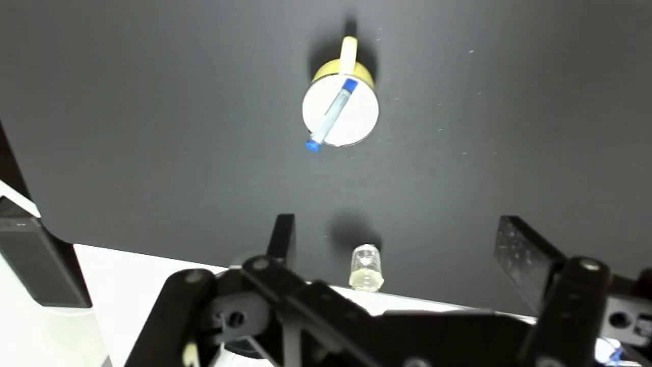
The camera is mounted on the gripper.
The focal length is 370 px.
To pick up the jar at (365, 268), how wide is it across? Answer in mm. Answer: Around 52 millimeters across.
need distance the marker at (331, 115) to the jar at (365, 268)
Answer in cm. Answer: Straight line: 29.7 centimeters.
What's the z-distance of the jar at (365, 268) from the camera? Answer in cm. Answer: Maybe 63.5 centimeters.
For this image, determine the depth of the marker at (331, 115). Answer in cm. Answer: About 45.2 centimeters from the camera.
